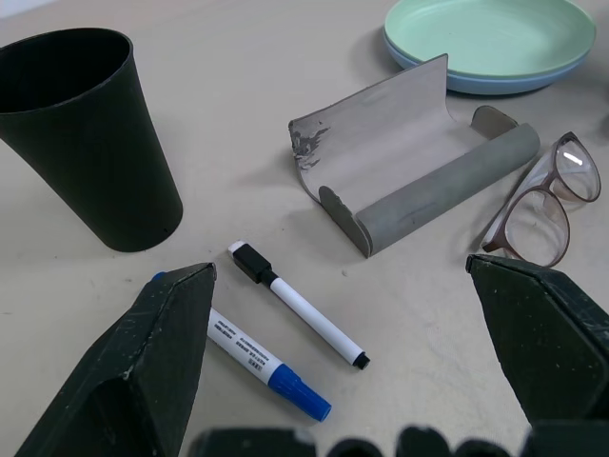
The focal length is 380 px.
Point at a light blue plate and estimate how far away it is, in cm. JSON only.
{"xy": [479, 86], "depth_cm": 31.6}
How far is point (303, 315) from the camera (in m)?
0.20
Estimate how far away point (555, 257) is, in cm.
22.6
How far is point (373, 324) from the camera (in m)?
0.20
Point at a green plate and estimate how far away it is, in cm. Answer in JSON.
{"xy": [527, 40], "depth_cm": 37.6}
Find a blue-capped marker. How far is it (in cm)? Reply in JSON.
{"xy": [225, 333], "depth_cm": 19.2}
